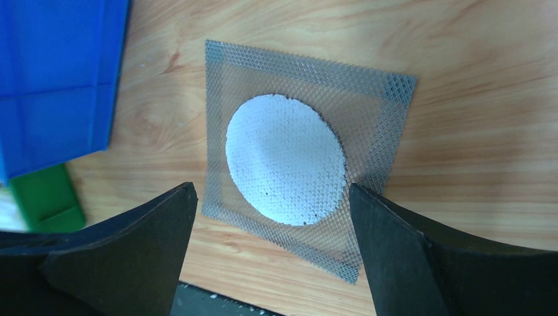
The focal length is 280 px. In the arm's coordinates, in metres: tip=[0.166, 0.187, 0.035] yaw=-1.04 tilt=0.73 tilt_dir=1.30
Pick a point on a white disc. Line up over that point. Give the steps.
White disc: at (285, 157)
Where the gripper would land: (289, 172)
Gap right in the picture ≈ -0.003 m
Gap up in the picture ≈ 0.009 m
Picture right, in the arm's axes = (cos(yaw), sin(yaw)) = (cos(-1.04), sin(-1.04)) = (0.506, -0.862)
Picture up, in the arm's axes = (-sin(yaw), cos(yaw)) = (0.862, 0.506)
Move = gap right · picture right + gap up · picture up = -0.003 · (0.506, -0.862) + 0.009 · (0.862, 0.506) = (0.006, 0.007) m
Target = tip + move = (0.166, 0.187) + (0.006, 0.007) = (0.172, 0.194) m
Distance to move = √(0.006² + 0.007²) = 0.009 m
Lined up before moving (within 0.02 m)? 0.009 < 0.02, so yes
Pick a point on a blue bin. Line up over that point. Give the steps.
Blue bin: at (60, 34)
Where the gripper would land: (289, 172)
Gap right in the picture ≈ -0.143 m
Gap up in the picture ≈ 0.080 m
Picture right, in the arm's axes = (cos(yaw), sin(yaw)) = (cos(-1.04), sin(-1.04)) = (0.506, -0.862)
Picture up, in the arm's axes = (-sin(yaw), cos(yaw)) = (0.862, 0.506)
Move = gap right · picture right + gap up · picture up = -0.143 · (0.506, -0.862) + 0.080 · (0.862, 0.506) = (-0.003, 0.164) m
Target = tip + move = (0.166, 0.187) + (-0.003, 0.164) = (0.163, 0.351) m
Distance to move = √((-0.003)² + 0.164²) = 0.164 m
Lined up before moving (within 0.02 m)? 0.164 ≥ 0.02, so no
